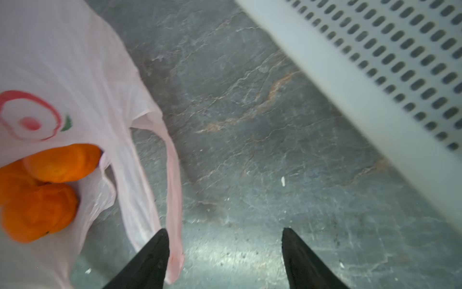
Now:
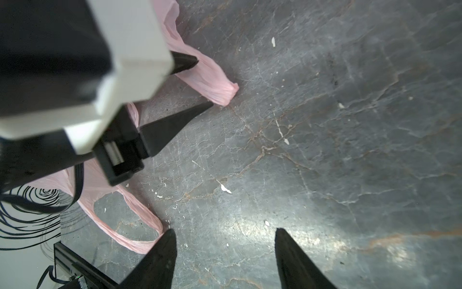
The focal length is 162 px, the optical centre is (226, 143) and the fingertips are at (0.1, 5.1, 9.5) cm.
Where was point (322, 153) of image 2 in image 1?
out of view
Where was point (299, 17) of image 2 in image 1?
[309, 170]
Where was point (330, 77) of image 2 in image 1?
[333, 236]
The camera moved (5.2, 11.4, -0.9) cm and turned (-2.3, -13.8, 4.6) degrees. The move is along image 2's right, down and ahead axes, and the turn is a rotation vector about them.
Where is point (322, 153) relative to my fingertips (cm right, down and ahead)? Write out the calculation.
In image 1: out of view, so can't triangulate
Depth ≈ 13.4 cm
Right of the camera = (x - centre x) · depth / focal length = (322 - 226) · 13.4 / 162 = 7.9 cm
Down from the camera = (y - centre y) · depth / focal length = (153 - 143) · 13.4 / 162 = 0.8 cm
Offset = (right, down, depth) - fingertips = (7.9, 0.8, 13.4) - (0.1, 5.1, 9.5) = (7.8, -4.3, 3.9) cm
Would closing now pinch that exact spot? no
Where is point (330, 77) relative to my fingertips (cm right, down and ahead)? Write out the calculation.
In image 1: (333, 236)
Lens distortion: small
Corrected for the turn = (333, 236) rotated by (2.3, 13.8, -4.6) degrees = (407, 235)
Parallax in y = 235 - 77 = 158 px
Pixels from centre = 235 - 143 = 92 px
Depth = (focal length · move down - pixels from centre · move ahead) / parallax = (162 · 11.4 - 92 · (-0.9)) / 158 = (1846.8 - (-82.8)) / 158 = 1929.6 / 158 = 12.2 cm
Right of the camera ≈ 7.8 cm
Down from the camera ≈ -4.7 cm
Offset = (right, down, depth) - fingertips = (7.8, -4.7, 12.2) - (0.1, 5.1, 9.5) = (7.7, -9.8, 2.7) cm
Would closing now pinch that exact spot? no
